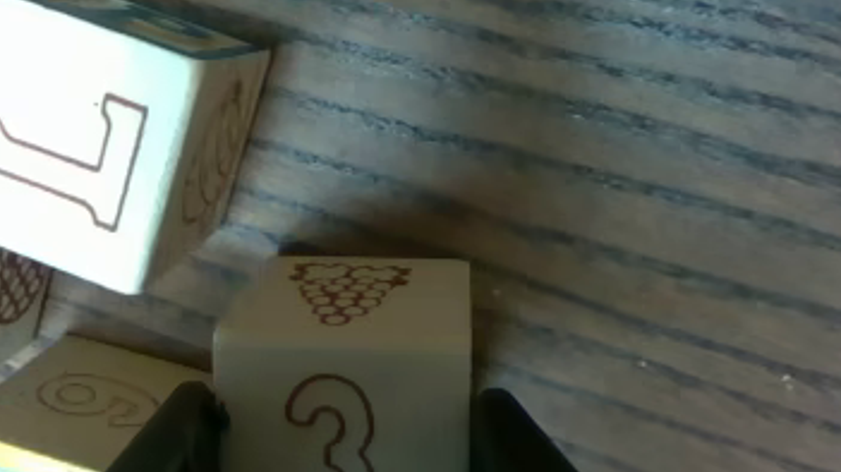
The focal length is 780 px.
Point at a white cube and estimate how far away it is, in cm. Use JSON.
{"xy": [343, 336], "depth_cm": 9.0}
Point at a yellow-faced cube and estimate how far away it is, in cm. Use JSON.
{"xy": [34, 442], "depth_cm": 10.1}
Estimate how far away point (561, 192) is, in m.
0.113
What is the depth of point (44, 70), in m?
0.090
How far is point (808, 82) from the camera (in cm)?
10.5
